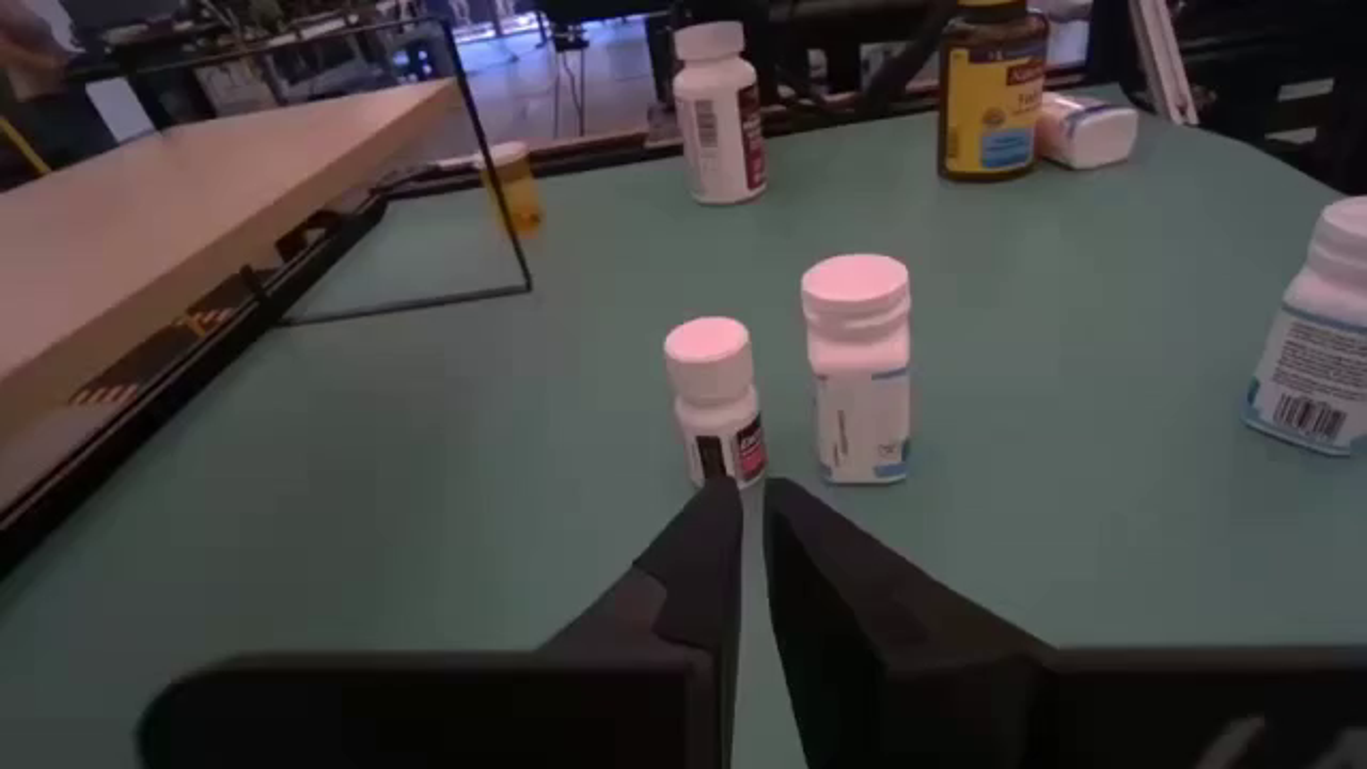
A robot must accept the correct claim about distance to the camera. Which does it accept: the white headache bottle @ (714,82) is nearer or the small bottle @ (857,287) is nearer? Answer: the small bottle is nearer
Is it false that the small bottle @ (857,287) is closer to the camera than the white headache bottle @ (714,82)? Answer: no
